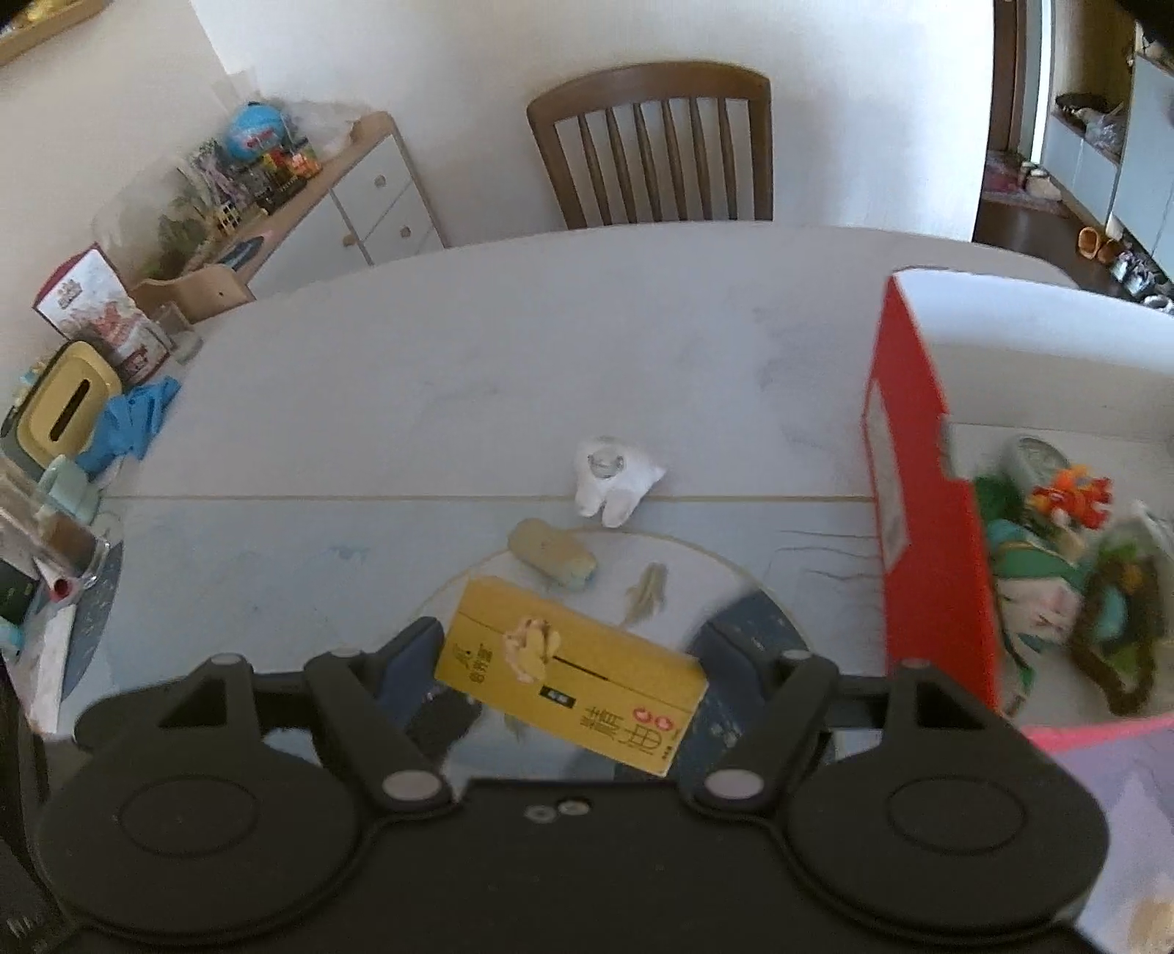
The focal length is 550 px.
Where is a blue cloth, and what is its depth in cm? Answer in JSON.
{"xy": [133, 426], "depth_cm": 49.2}
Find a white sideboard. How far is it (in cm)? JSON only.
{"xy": [353, 206], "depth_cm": 84.6}
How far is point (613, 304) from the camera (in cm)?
40.7
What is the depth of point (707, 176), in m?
0.920
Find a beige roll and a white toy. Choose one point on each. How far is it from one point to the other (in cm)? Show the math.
Beige roll: at (551, 555), depth ≈ 28.5 cm
White toy: at (613, 478), depth ≈ 28.8 cm
Difference in the image plane ≈ 5.2 cm
Depth difference = 28.8 - 28.5 = 0.3 cm
Straight-line distance = √(difference in the image plane² + depth difference²) = √(5.2² + 0.3²) = 5.2 cm
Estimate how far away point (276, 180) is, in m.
0.801
